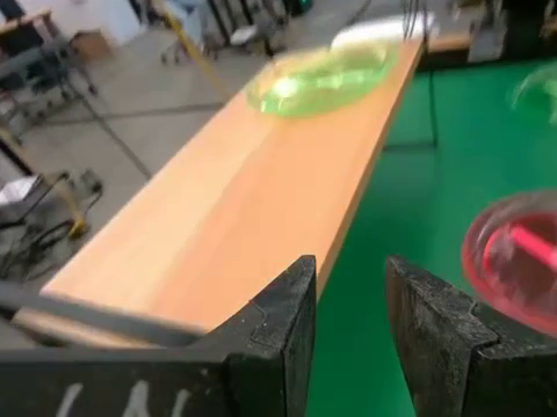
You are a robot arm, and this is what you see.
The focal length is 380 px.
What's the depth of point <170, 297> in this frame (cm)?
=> 22.4
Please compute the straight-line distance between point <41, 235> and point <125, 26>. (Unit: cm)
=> 425.3
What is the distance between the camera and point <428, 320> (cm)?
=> 7.1
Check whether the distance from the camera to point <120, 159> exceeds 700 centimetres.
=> no
